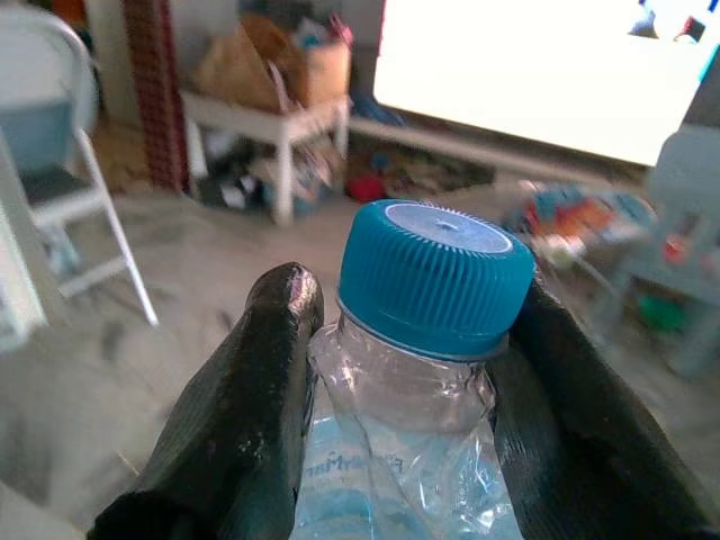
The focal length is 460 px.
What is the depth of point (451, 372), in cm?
7.6
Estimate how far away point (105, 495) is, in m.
0.844
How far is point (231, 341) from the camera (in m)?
0.078
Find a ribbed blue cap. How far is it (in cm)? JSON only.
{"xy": [435, 280], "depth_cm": 6.3}
